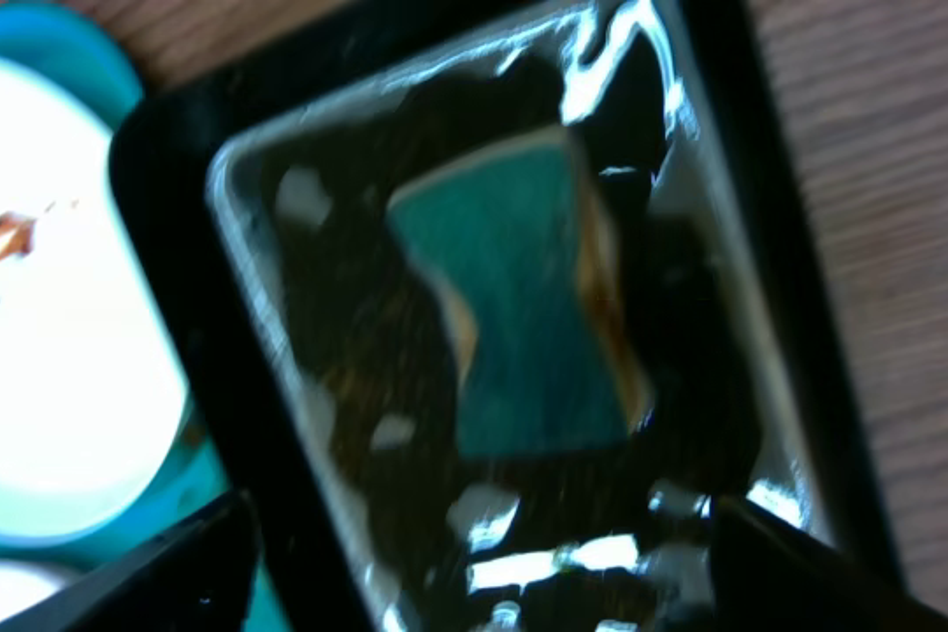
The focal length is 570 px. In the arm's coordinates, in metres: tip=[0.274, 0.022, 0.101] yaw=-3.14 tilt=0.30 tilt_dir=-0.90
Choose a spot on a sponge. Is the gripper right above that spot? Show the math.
Sponge: at (522, 301)
Going straight down, the gripper lands at: (532, 377)
Error right in the image ≈ -0.003 m
Error up in the image ≈ 0.024 m
Image right, in the arm's axes = (cos(yaw), sin(yaw)) = (cos(-3.14), sin(-3.14)) = (-1.000, -0.002)
Image up, in the arm's axes = (-sin(yaw), cos(yaw)) = (0.002, -1.000)
Move = error right * image right + error up * image up = -0.003 * (-1.000, -0.002) + 0.024 * (0.002, -1.000) = (0.003, -0.024) m
New position = tip + move = (0.274, 0.022) + (0.003, -0.024) = (0.277, -0.002) m
Distance to move = sqrt(0.003^2 + (-0.024)^2) = 0.024 m
Lined up (within 0.02 m)? 0.024 >= 0.02, so no
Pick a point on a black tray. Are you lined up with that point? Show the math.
Black tray: at (162, 193)
Going straight down, the gripper lands at: (532, 377)
Error right in the image ≈ -0.125 m
Error up in the image ≈ 0.055 m
Image right, in the arm's axes = (cos(yaw), sin(yaw)) = (cos(-3.14), sin(-3.14)) = (-1.000, -0.002)
Image up, in the arm's axes = (-sin(yaw), cos(yaw)) = (0.002, -1.000)
Move = error right * image right + error up * image up = -0.125 * (-1.000, -0.002) + 0.055 * (0.002, -1.000) = (0.125, -0.055) m
New position = tip + move = (0.274, 0.022) + (0.125, -0.055) = (0.399, -0.033) m
Distance to move = sqrt(0.125^2 + (-0.055)^2) = 0.137 m
Lined up (within 0.02 m)? 0.137 >= 0.02, so no
